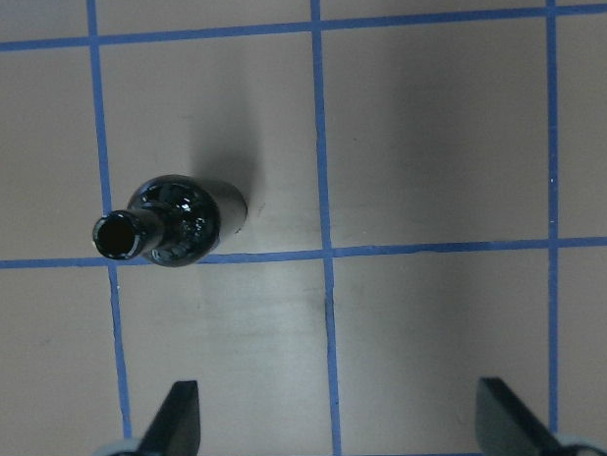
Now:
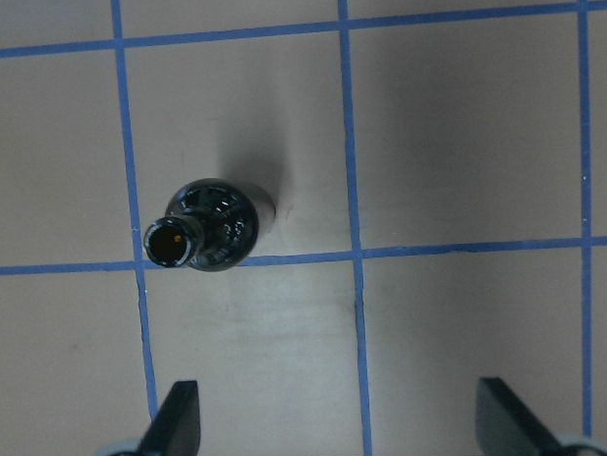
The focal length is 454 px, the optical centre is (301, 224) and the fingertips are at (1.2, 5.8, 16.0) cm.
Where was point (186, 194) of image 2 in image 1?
[148, 189]
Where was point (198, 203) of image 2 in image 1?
[159, 199]
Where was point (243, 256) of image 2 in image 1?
[204, 251]
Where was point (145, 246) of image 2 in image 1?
[95, 239]
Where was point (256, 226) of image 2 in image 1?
[218, 222]
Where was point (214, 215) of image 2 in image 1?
[173, 211]
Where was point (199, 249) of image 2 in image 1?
[158, 244]
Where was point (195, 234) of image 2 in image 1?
[144, 228]
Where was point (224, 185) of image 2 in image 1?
[187, 181]
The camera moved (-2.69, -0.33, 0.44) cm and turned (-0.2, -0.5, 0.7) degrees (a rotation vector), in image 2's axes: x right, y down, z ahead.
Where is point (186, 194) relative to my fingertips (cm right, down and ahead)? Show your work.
In image 1: (148, 189)
Lens distortion: small
With the camera's turn undone = (148, 189) rotated by (0.2, 0.5, -0.7) degrees = (152, 189)
Parallax in x = 152 - 186 = -34 px
Pixels from centre = 152 - 301 = -149 px
Depth = (focal length · move right - pixels from centre · move ahead) / parallax = (454 · (-2.69) - (-149) · 0.44) / (-34) = (-1221.26 - (-65.56)) / (-34) = -1155.7 / (-34) = 34.0 cm
Right of the camera = (x - centre x) · depth / focal length = (186 - 301) · 34.0 / 454 = -8.6 cm
Down from the camera = (y - centre y) · depth / focal length = (194 - 224) · 34.0 / 454 = -2.2 cm
From the fingertips = (right, down, depth) - fingertips = (-8.6, -2.2, 34.0) - (1.2, 5.8, 16.0) = (-9.8, -8.0, 18.0) cm
Between the fingers? no
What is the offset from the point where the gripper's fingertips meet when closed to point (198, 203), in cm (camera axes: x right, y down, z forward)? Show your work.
In image 1: (159, 199)
Lens distortion: small
With the camera's turn undone = (159, 199) rotated by (0.2, 0.5, -0.7) degrees = (163, 199)
Parallax in x = 163 - 198 = -35 px
Pixels from centre = 163 - 301 = -138 px
Depth = (focal length · move right - pixels from centre · move ahead) / parallax = (454 · (-2.69) - (-138) · 0.44) / (-35) = (-1221.26 - (-60.72)) / (-35) = -1160.54 / (-35) = 33.2 cm
Right of the camera = (x - centre x) · depth / focal length = (198 - 301) · 33.2 / 454 = -7.5 cm
Down from the camera = (y - centre y) · depth / focal length = (203 - 224) · 33.2 / 454 = -1.5 cm
From the fingertips = (right, down, depth) - fingertips = (-7.5, -1.5, 33.2) - (1.2, 5.8, 16.0) = (-8.7, -7.3, 17.2) cm
Between the fingers? no
